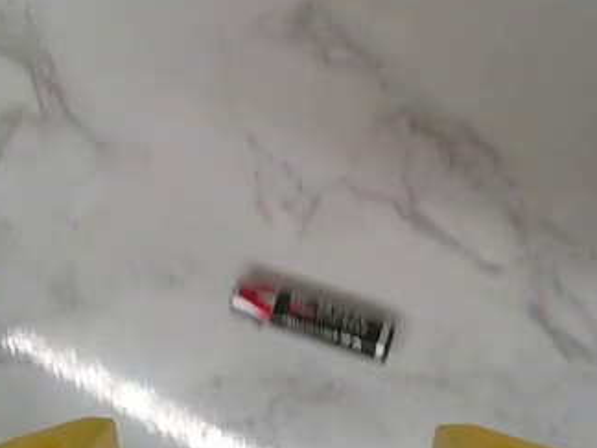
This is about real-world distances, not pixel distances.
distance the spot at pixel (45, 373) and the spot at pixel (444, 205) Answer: 12.3 cm.
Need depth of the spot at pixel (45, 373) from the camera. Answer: 21.1 cm.
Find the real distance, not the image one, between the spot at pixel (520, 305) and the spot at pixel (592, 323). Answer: 1.7 cm.
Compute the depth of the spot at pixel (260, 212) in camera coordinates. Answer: 19.5 cm.
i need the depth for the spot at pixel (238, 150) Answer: 19.5 cm.
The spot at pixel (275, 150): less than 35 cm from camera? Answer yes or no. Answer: Yes.
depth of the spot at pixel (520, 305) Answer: 18.4 cm.
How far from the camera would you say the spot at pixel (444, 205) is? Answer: 18.6 cm.
